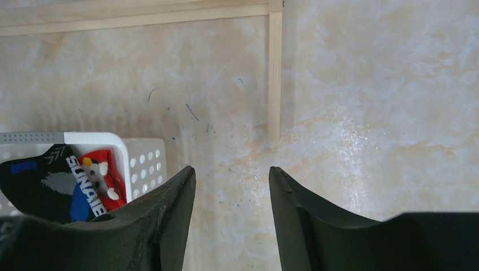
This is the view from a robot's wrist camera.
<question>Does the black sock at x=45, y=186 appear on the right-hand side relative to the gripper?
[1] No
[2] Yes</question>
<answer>1</answer>
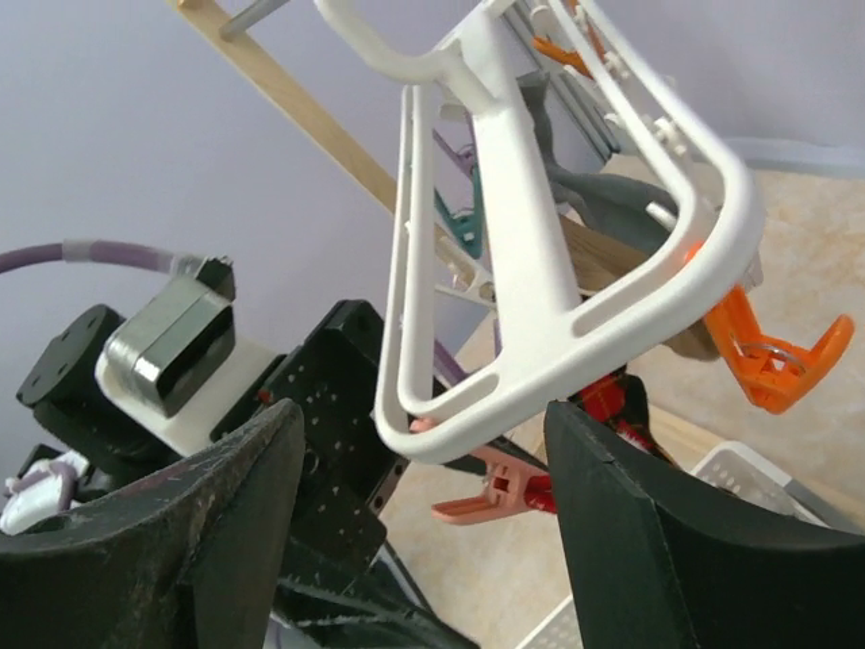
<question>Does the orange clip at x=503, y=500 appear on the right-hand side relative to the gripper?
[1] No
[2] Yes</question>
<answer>2</answer>
